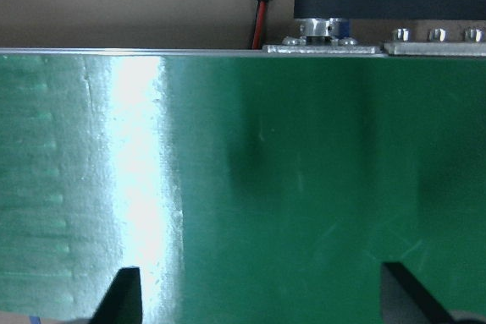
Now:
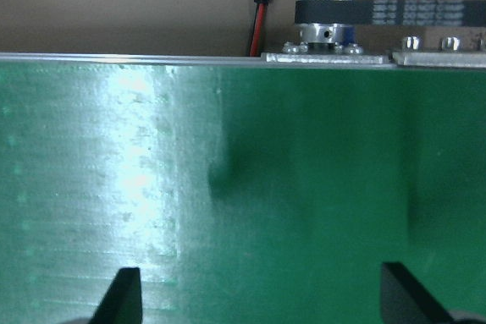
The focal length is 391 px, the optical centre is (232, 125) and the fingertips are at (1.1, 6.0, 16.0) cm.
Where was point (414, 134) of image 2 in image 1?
[407, 120]
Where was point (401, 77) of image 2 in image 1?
[392, 65]
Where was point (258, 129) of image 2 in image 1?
[262, 116]
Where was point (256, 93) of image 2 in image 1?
[259, 81]
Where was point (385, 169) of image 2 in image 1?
[382, 155]
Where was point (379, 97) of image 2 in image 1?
[372, 84]
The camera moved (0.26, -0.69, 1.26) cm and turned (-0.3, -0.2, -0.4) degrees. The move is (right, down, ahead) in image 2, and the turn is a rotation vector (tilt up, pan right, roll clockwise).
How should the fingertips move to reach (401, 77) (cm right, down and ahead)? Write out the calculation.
Match in image 1: (392, 65)
Lens distortion: small
Without the rotation = (392, 65) rotated by (0.3, 0.2, 0.4) degrees = (394, 64)
Disparity in y = 64 - 77 = -13 px
Pixels from centre = 64 - 125 = -61 px
Depth = (focal length * move down - pixels from centre * move ahead) / disparity = (391 * (-0.69) - (-61) * 1.26) / (-13) = (-269.79 - (-76.86)) / (-13) = -192.93 / (-13) = 14.8 cm
Right of the camera = (x - centre x) * depth / focal length = (401 - 232) * 14.8 / 391 = 6.4 cm
Down from the camera = (y - centre y) * depth / focal length = (77 - 125) * 14.8 / 391 = -1.8 cm
Offset = (right, down, depth) - fingertips = (6.4, -1.8, 14.8) - (1.1, 6.0, 16.0) = (5.3, -7.8, -1.2) cm
Is that point where the fingertips would close? no
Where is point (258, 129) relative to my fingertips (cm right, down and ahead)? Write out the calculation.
Match in image 1: (262, 116)
Lens distortion: small
Without the rotation = (262, 116) rotated by (0.3, 0.2, 0.4) degrees = (263, 114)
Disparity in y = 114 - 129 = -15 px
Pixels from centre = 114 - 125 = -11 px
Depth = (focal length * move down - pixels from centre * move ahead) / disparity = (391 * (-0.69) - (-11) * 1.26) / (-15) = (-269.79 - (-13.86)) / (-15) = -255.93 / (-15) = 17.1 cm
Right of the camera = (x - centre x) * depth / focal length = (258 - 232) * 17.1 / 391 = 1.1 cm
Down from the camera = (y - centre y) * depth / focal length = (129 - 125) * 17.1 / 391 = 0.2 cm
Offset = (right, down, depth) - fingertips = (1.1, 0.2, 17.1) - (1.1, 6.0, 16.0) = (0.0, -5.8, 1.1) cm
Is that point where the fingertips would close? no
